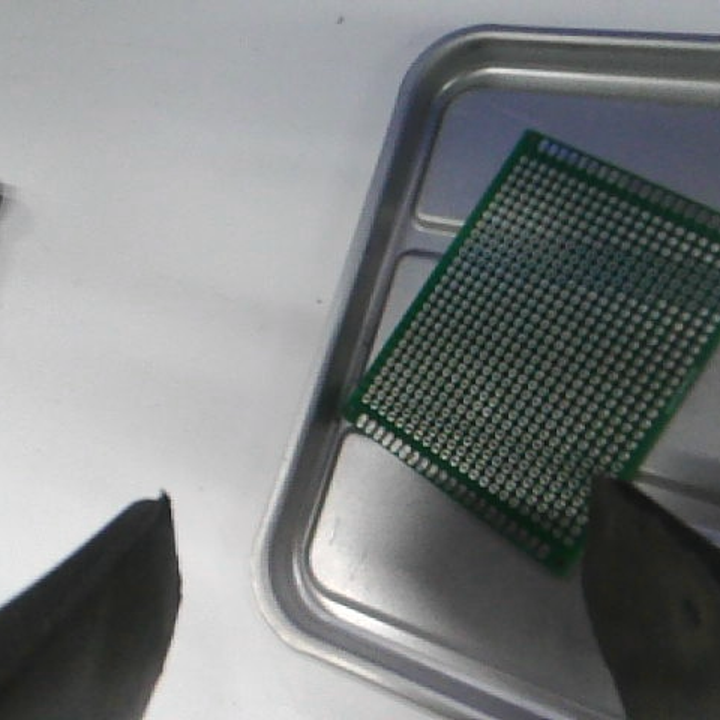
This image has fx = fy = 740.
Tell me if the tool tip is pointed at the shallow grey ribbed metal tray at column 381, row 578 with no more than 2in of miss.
Yes
